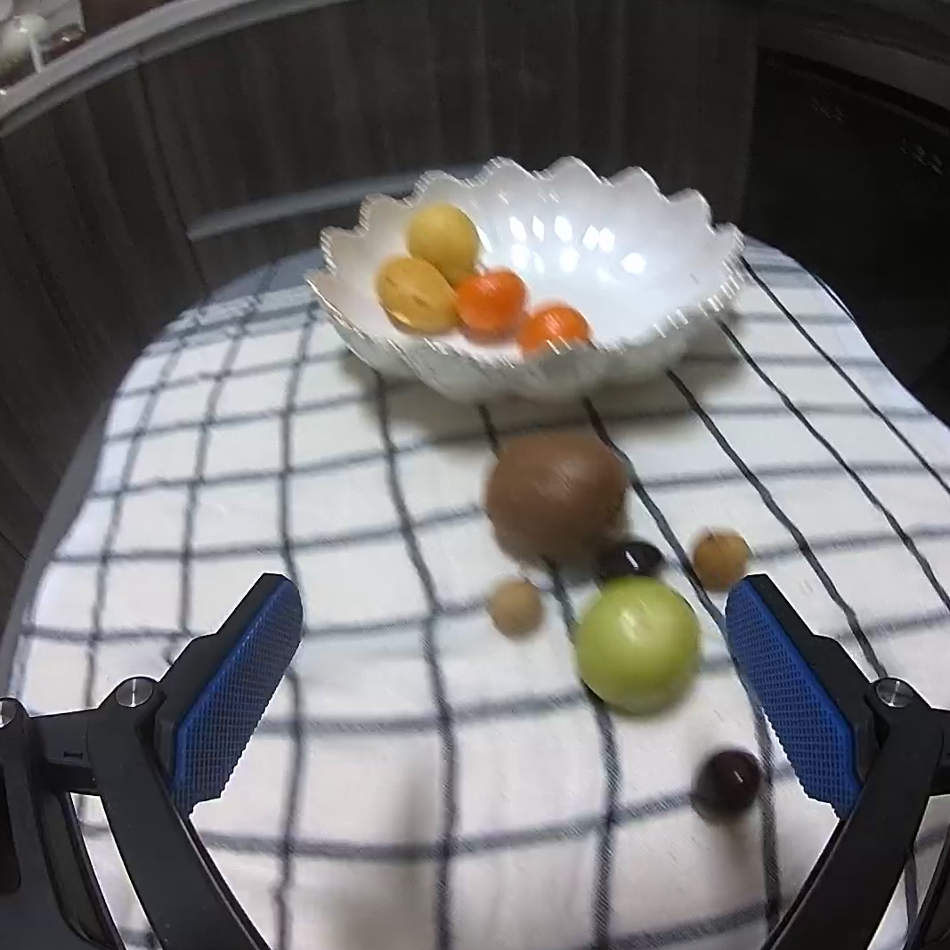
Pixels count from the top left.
For my lab report, what is the width of the brown kiwi, in inches?
Answer: Something like 2.4 inches.
how far the green fruit at (637, 646) from the brown kiwi at (556, 495)
In inches, please.
Answer: That's roughly 2.8 inches.
Please identify which of the checked cloth and the green fruit is nearest the camera.
Answer: The green fruit is nearer the lens.
